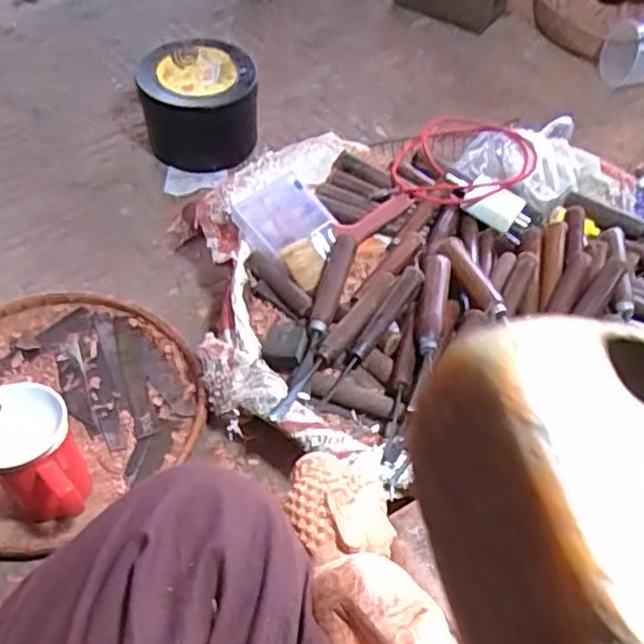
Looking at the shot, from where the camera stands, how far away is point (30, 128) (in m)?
1.107

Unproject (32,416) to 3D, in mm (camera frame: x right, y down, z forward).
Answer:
(-240, 83, 547)

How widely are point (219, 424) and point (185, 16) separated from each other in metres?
0.992

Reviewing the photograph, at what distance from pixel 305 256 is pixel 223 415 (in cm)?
18.8

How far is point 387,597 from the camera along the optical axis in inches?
12.58

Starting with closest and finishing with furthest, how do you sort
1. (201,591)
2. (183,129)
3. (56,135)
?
1. (201,591)
2. (183,129)
3. (56,135)

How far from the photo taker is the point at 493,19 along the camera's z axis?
129.9 centimetres

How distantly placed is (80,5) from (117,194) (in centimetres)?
63.7

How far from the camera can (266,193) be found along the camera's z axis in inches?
29.59

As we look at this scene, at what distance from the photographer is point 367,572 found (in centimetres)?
33.4

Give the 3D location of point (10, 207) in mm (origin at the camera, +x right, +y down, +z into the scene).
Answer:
(-411, -134, 940)

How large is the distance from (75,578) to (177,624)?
0.069 m

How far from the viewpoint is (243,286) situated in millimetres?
705

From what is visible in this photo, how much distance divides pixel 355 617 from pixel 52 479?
0.322 m

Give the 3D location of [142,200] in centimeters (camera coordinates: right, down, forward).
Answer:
(-24.0, -14.6, 95.3)

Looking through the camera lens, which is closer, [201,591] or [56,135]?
[201,591]

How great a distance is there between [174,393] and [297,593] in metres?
0.378

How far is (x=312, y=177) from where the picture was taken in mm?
814

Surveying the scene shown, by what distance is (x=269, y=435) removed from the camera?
648mm

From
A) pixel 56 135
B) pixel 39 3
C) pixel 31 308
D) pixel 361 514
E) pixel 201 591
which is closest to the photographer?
pixel 201 591

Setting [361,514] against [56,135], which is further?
[56,135]

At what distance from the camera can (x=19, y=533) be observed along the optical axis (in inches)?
22.63

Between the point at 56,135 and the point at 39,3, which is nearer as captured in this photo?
the point at 56,135
